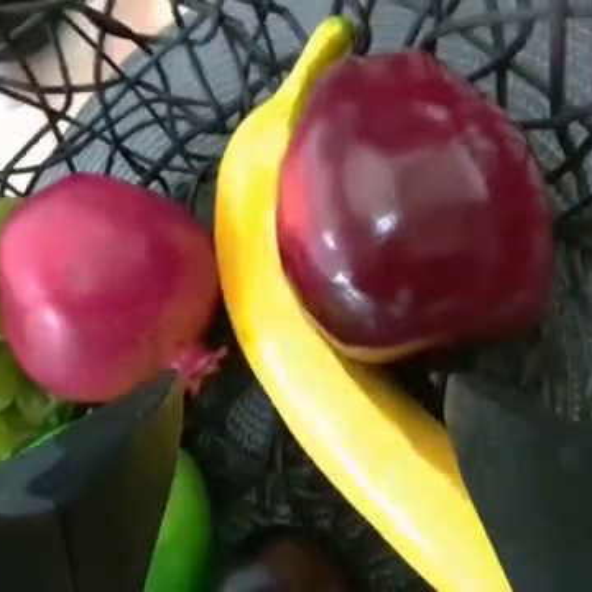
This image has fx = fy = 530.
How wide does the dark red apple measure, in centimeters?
6.6 centimetres
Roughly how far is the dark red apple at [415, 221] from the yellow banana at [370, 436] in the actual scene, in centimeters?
6.4 centimetres
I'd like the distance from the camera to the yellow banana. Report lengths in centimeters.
15.1 centimetres
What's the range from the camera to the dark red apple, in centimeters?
12.2 centimetres
